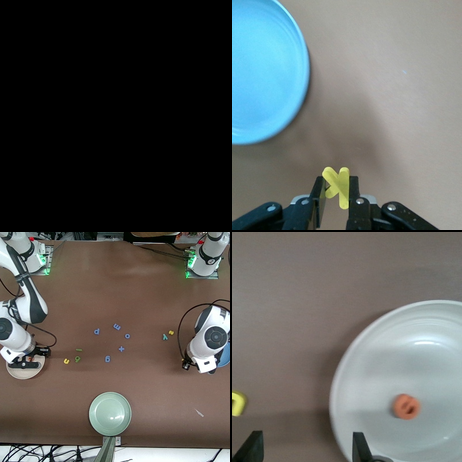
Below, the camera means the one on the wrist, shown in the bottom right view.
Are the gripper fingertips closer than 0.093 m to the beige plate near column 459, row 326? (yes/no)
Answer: no
